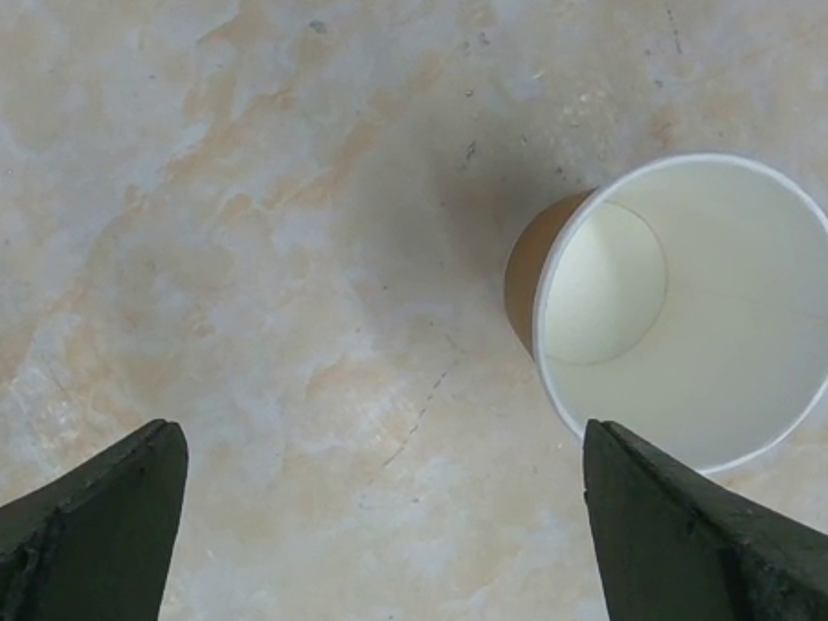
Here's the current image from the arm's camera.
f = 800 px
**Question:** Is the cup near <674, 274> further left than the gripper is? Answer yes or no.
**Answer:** no

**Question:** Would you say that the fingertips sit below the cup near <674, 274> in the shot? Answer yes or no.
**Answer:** Yes.

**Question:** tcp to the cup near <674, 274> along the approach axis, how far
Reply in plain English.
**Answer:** The cup near <674, 274>: 130 mm.

